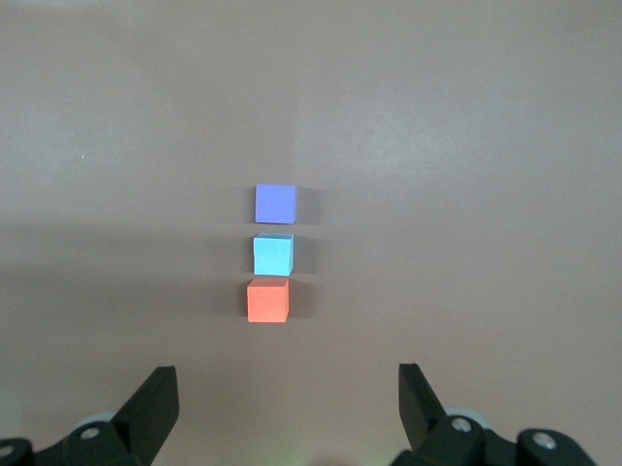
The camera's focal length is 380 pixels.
Is the blue block at <273, 249> beyond where the jaws end up after a 0.88 meters advance along their pointing direction? (yes/no)
no
Is the blue block at <273, 249> on the gripper's right or left side?
left
